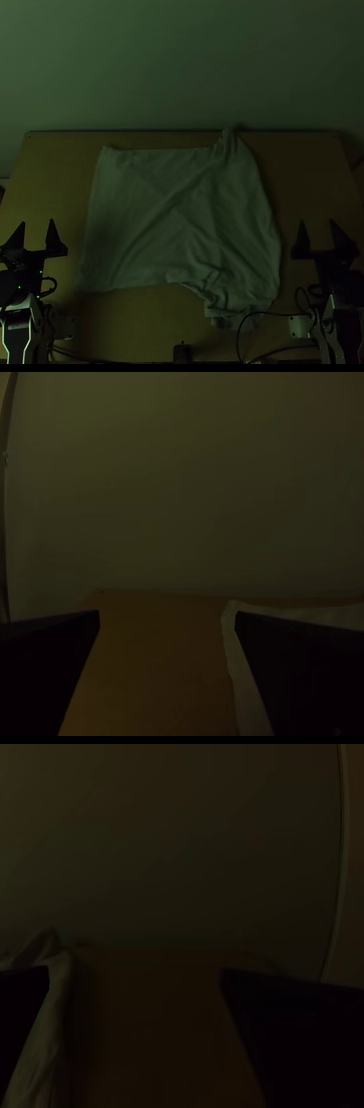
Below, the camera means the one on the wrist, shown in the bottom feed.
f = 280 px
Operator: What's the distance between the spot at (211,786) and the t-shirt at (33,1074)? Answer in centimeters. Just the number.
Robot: 56.8
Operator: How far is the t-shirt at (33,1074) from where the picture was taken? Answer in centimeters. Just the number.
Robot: 20.4
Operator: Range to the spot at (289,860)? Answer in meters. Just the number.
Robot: 0.595
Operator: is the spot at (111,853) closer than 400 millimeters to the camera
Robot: No
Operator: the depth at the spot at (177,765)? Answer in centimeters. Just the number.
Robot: 49.5
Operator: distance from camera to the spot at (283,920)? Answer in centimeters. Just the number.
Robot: 63.3
